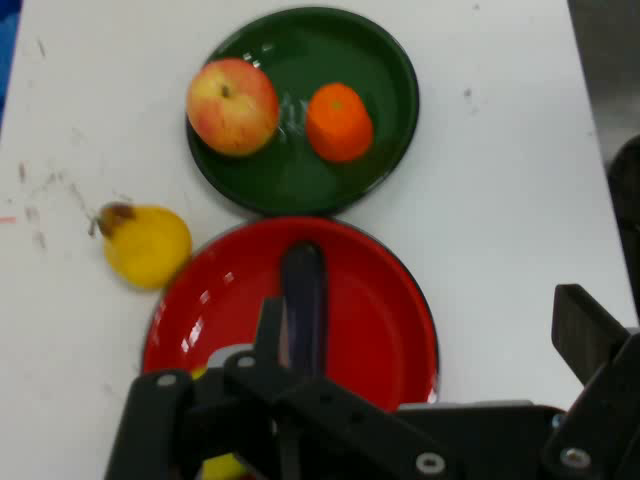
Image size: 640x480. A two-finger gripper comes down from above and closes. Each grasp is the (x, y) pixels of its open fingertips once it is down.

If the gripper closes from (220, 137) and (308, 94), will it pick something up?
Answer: No

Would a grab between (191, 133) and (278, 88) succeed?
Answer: Yes

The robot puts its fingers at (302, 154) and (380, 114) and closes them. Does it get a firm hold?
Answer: Yes

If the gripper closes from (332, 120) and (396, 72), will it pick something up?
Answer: No

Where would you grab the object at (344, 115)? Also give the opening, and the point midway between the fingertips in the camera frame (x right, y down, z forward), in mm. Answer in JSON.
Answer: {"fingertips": [[297, 138], [381, 118]], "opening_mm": 79, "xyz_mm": [17, -103, 560]}

